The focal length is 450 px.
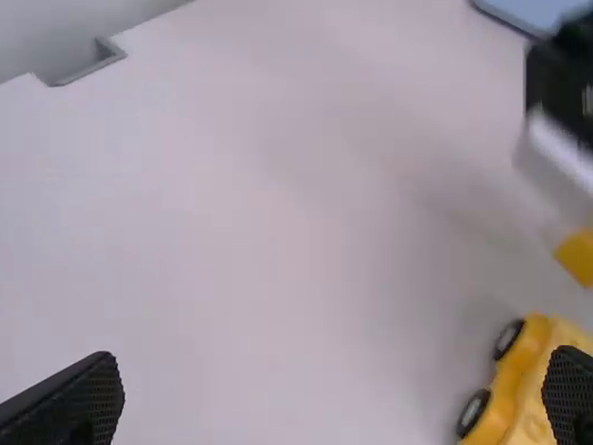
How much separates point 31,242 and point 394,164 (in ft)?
0.790

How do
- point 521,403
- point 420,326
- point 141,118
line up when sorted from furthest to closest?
point 141,118 → point 420,326 → point 521,403

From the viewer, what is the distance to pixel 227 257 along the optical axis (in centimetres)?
27.3

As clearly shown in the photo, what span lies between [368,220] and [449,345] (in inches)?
3.69

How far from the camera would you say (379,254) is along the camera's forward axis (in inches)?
11.05

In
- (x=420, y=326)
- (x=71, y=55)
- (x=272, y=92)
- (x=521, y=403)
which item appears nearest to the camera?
(x=521, y=403)

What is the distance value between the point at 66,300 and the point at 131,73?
19.6 centimetres

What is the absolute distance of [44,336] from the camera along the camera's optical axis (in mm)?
240

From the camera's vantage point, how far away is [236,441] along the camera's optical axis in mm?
217

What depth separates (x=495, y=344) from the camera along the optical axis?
0.248 metres

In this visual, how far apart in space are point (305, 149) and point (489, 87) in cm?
19.1

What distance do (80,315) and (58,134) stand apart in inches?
5.58

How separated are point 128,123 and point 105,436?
27.7 cm

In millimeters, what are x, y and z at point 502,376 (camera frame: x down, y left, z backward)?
(77, -103, -215)

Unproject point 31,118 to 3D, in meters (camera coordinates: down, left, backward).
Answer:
(-0.074, 0.188, -0.327)

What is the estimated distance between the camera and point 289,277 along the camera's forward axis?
0.879 feet

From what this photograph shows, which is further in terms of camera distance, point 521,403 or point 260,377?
point 260,377

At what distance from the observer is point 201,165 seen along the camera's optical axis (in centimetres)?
31.2

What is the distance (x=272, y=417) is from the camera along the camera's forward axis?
22.4cm

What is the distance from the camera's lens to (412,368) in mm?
241

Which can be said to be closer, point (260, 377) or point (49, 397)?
point (49, 397)

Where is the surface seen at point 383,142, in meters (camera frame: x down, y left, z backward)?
(-0.062, -0.067, -0.337)

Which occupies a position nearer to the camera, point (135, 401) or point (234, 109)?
point (135, 401)
